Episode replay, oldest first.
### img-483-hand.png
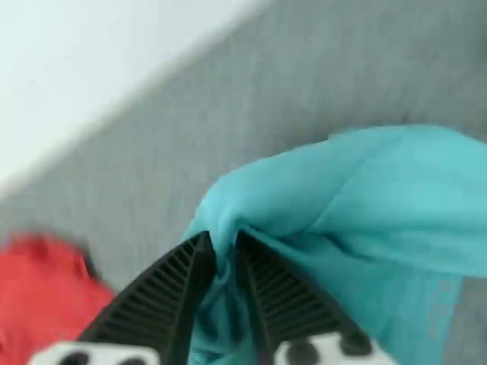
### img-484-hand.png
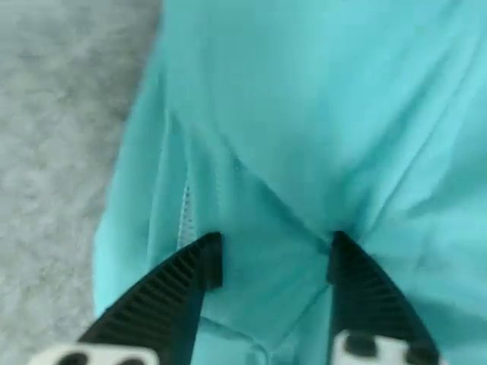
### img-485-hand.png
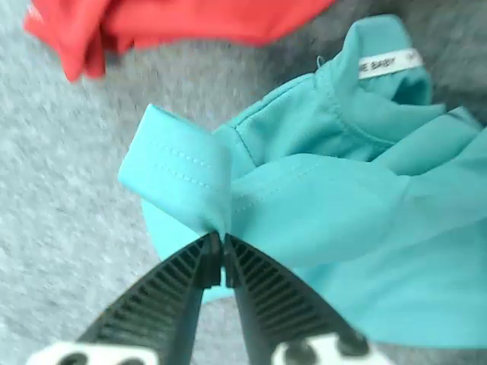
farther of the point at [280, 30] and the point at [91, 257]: The point at [91, 257].
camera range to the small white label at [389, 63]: 18.1 centimetres.
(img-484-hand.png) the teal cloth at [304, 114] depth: 11.9 centimetres.
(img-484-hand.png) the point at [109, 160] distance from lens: 13.1 centimetres.
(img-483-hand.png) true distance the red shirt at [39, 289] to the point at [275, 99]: 31.4 centimetres.
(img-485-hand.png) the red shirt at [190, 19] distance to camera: 19.0 centimetres.
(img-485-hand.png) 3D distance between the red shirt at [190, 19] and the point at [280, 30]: 5.0 centimetres.
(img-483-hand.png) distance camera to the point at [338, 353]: 7.3 centimetres.
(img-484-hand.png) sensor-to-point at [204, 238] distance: 12.4 centimetres.
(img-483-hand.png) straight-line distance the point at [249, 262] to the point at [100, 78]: 36.8 centimetres.
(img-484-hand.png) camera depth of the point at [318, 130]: 12.0 centimetres.
